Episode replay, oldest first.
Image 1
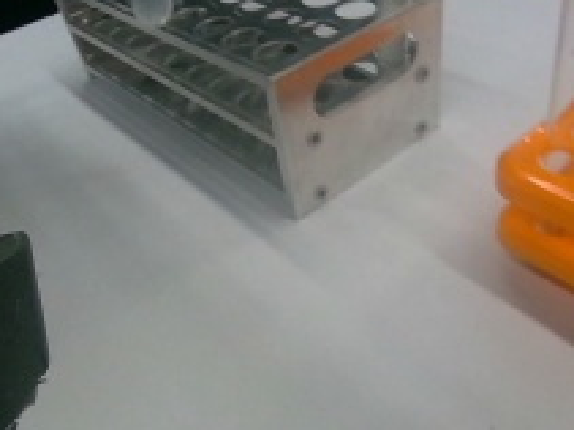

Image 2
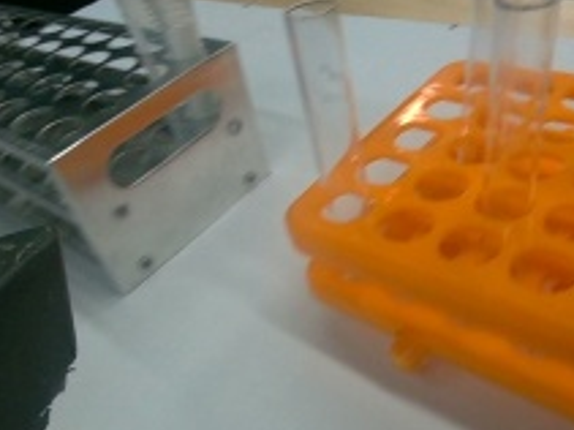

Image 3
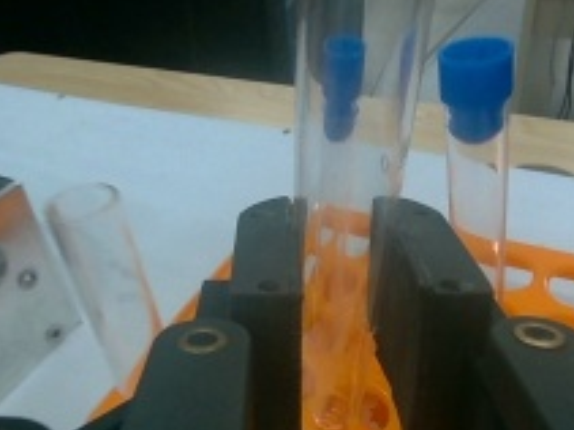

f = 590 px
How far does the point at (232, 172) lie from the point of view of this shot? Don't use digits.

Fourteen inches

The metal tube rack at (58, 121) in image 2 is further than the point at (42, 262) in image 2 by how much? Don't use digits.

Six inches

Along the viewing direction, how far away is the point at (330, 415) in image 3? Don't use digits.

Four inches

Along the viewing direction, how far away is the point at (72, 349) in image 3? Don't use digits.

Ten inches

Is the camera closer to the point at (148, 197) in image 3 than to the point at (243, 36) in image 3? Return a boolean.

True

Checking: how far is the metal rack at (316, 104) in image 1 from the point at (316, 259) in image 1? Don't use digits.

Three inches

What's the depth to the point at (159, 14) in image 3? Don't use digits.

Fifty-three inches

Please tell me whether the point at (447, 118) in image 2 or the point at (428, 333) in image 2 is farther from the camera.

The point at (447, 118) in image 2

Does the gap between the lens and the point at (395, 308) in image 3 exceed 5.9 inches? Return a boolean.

False

